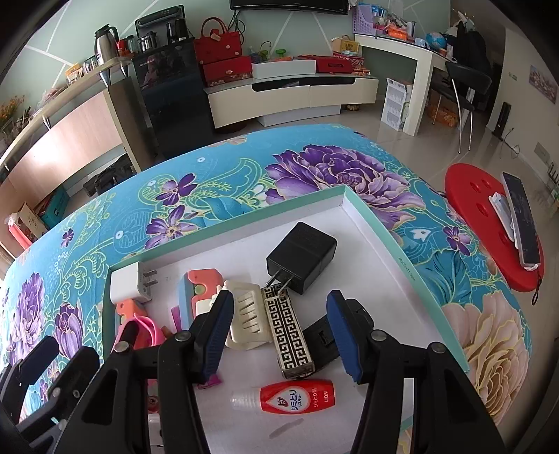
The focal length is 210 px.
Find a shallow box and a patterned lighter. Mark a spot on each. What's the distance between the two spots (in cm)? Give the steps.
Shallow box: pixel (367, 213), depth: about 20.3 cm
Patterned lighter: pixel (288, 332), depth: about 14.0 cm
Offset across the image: about 12.3 cm
Depth offset = 20.3 - 14.0 = 6.3 cm
Straight-line distance = sqrt(offset across the image^2 + depth offset^2) = sqrt(12.3^2 + 6.3^2) = 13.8 cm
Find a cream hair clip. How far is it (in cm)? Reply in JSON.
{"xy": [248, 318], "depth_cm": 14.4}
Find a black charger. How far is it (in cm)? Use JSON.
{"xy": [302, 262], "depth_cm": 16.8}
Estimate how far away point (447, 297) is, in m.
0.159
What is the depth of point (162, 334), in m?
0.139
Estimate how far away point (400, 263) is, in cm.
17.2
